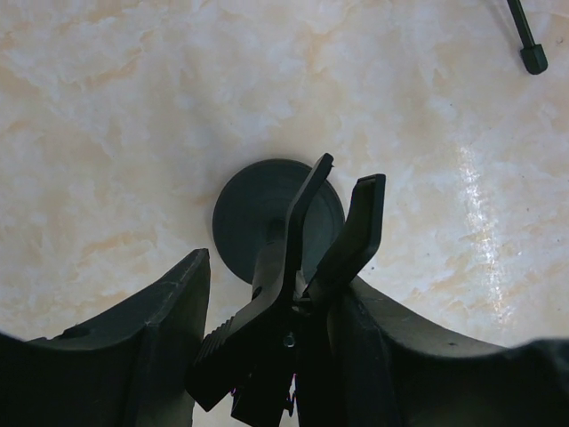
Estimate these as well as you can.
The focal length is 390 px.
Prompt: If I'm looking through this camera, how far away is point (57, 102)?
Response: That's 32.7 centimetres.

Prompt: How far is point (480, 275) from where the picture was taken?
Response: 32.9 centimetres, roughly.

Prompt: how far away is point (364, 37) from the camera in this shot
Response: Estimated at 30.9 centimetres.

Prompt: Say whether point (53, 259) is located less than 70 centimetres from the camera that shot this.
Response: Yes

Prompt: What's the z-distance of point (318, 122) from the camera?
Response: 31.9 centimetres from the camera.

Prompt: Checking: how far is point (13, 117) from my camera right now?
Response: 33.0 centimetres, roughly.

